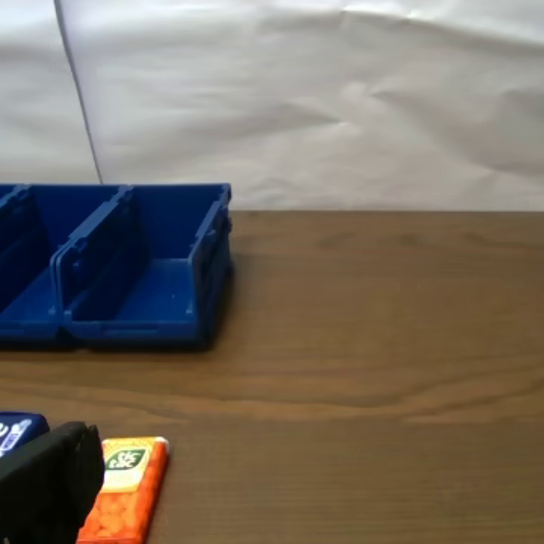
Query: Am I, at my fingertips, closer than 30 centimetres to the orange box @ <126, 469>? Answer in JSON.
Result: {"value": true}
